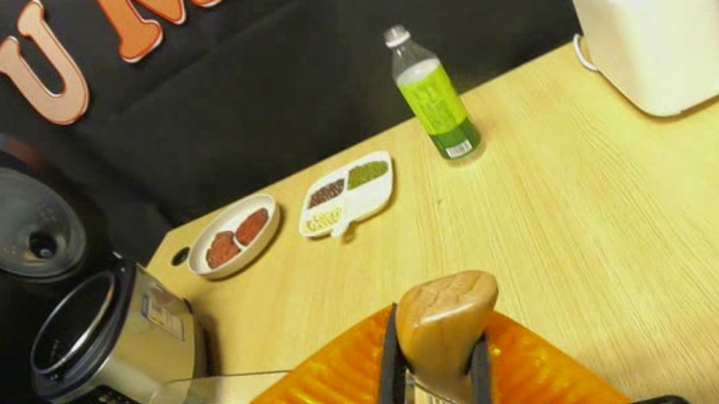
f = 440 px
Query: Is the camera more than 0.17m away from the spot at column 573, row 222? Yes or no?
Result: Yes.
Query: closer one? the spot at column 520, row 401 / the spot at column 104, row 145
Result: spot at column 520, row 401
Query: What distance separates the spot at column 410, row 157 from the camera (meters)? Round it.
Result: 0.62
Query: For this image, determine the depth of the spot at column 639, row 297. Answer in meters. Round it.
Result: 0.25
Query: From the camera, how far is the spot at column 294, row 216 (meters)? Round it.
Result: 0.69
